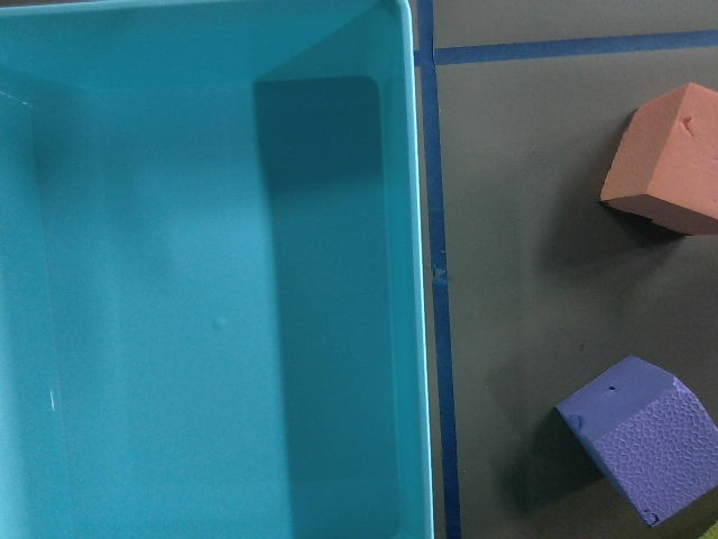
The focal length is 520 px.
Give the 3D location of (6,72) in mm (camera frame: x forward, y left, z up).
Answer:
(281, 191, 108)

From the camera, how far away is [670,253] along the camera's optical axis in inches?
12.85

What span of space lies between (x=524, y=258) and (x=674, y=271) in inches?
3.73

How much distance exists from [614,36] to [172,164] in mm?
282

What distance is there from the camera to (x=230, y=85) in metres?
0.321

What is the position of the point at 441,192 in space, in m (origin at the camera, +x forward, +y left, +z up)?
(0.326, -0.051, 0.050)

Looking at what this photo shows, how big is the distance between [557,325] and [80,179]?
12.37 inches

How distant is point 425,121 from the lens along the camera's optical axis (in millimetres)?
322

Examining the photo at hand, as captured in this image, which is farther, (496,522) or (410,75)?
(496,522)

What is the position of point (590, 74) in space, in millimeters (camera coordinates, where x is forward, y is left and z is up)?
(318, -141, 121)

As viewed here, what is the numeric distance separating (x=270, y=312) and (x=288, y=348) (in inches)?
1.02

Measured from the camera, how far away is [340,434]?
0.339 metres

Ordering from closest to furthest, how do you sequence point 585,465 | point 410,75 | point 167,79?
point 410,75 < point 167,79 < point 585,465

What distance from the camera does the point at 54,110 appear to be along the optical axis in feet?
1.057

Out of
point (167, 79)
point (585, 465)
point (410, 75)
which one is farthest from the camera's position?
point (585, 465)

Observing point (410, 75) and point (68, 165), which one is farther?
point (68, 165)

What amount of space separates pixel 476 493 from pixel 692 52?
1.009ft

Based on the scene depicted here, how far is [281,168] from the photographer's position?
0.325 m

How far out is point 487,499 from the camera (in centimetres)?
34.3

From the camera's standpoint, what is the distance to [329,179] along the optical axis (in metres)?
0.325

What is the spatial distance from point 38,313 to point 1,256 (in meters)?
0.044

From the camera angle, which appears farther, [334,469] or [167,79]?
[334,469]

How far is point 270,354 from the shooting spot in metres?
0.335
